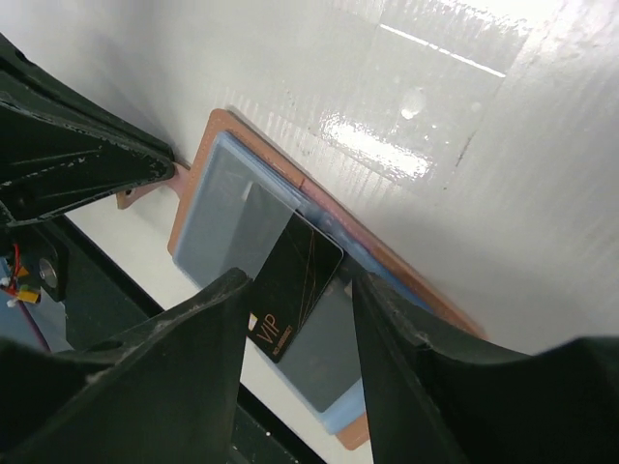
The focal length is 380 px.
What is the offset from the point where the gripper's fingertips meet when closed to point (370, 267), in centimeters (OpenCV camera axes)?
(2.9, -0.3, 0.8)

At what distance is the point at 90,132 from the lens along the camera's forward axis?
0.180 meters

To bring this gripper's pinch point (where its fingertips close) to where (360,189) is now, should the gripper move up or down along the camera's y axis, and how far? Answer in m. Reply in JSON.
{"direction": "up", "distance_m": 0.035}

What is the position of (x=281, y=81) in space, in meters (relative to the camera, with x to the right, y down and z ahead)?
(-0.011, -0.064, 0.163)

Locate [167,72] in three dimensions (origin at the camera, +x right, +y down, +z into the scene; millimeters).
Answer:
(-74, -83, 200)

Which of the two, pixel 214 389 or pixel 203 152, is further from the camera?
pixel 203 152

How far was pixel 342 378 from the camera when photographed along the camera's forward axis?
184mm

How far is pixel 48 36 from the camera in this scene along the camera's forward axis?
25.4cm

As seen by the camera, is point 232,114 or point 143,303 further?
point 143,303

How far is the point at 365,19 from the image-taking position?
0.137 metres

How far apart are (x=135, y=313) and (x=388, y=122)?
0.250m

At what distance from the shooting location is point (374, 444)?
0.354 feet

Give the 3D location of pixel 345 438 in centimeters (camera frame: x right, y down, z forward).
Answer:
(2.0, 11.0, 19.8)

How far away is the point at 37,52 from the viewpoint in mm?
268

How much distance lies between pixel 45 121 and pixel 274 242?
4.56 inches

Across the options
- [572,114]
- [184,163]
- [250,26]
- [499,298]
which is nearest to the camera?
[572,114]

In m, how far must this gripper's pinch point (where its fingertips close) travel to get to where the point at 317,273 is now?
0.024

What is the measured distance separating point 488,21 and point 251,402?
9.50 inches

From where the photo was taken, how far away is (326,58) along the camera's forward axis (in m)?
0.149

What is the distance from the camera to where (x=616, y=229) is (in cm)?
11.3

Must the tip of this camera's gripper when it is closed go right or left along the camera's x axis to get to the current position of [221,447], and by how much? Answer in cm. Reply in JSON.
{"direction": "left", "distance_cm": 2.1}

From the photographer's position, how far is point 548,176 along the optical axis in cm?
11.9

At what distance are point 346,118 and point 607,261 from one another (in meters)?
0.101

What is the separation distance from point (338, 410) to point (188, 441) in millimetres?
135

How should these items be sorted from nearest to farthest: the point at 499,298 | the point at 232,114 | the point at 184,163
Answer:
the point at 499,298
the point at 232,114
the point at 184,163

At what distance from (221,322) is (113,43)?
0.648ft

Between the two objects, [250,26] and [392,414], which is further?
[250,26]
